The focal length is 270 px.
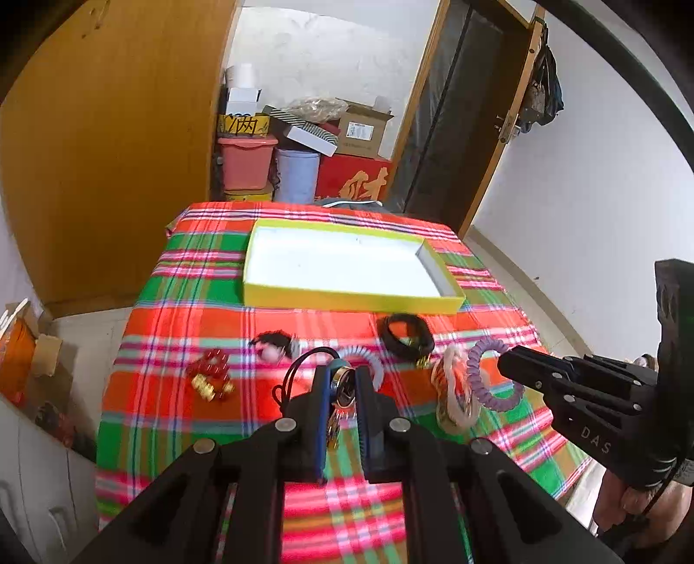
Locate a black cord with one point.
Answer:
(320,349)

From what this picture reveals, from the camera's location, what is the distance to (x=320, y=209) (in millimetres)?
505

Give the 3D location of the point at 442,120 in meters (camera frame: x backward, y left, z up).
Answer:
(-1.513, -0.714, 1.324)

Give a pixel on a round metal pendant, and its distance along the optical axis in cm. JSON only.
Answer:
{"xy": [345, 388], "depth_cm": 11.7}

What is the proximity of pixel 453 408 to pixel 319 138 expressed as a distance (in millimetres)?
1042

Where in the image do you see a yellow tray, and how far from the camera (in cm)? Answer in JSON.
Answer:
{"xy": [347, 300], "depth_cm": 30.0}

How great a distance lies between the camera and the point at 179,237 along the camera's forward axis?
345 mm

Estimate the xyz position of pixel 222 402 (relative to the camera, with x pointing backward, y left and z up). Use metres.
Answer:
(-0.196, 0.102, -0.083)

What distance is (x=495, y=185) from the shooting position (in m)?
1.735

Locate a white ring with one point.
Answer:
(451, 398)

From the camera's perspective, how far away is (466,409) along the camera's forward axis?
216 mm

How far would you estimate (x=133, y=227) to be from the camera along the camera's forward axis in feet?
1.939

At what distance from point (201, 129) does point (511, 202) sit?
2.015 meters

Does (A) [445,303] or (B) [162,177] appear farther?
(B) [162,177]

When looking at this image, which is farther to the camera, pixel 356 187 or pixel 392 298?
pixel 356 187

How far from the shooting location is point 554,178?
1247 millimetres

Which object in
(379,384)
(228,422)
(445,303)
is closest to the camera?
(228,422)

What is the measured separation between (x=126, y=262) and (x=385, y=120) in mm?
1218

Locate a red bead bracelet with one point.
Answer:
[211, 375]

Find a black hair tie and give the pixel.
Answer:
(406, 334)

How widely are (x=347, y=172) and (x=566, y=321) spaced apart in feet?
5.513

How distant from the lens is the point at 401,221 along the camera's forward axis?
0.552 m

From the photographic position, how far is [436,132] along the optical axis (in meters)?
1.580
